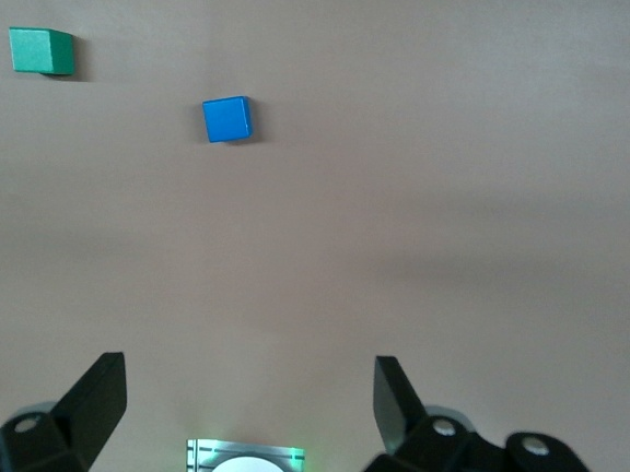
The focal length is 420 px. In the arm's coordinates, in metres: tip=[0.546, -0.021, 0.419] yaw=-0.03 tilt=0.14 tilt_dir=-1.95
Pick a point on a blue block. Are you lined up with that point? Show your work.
Blue block: at (228, 116)
Spot straight below the gripper: (285, 180)
Gap right in the picture ≈ -0.068 m
Gap up in the picture ≈ 0.085 m
Picture right, in the arm's axes = (cos(yaw), sin(yaw)) = (cos(-0.03), sin(-0.03)) = (1.000, -0.030)
Picture up, in the arm's axes = (-sin(yaw), cos(yaw)) = (0.030, 1.000)
Move = gap right × picture right + gap up × picture up = -0.068 × (1.000, -0.030) + 0.085 × (0.030, 1.000) = (-0.065, 0.087) m
New position = tip + move = (0.546, -0.021) + (-0.065, 0.087) = (0.481, 0.066) m
Length of the move = √((-0.065)² + 0.087²) = 0.109 m
Lined up (within 0.02 m)? 0.109 ≥ 0.02, so no
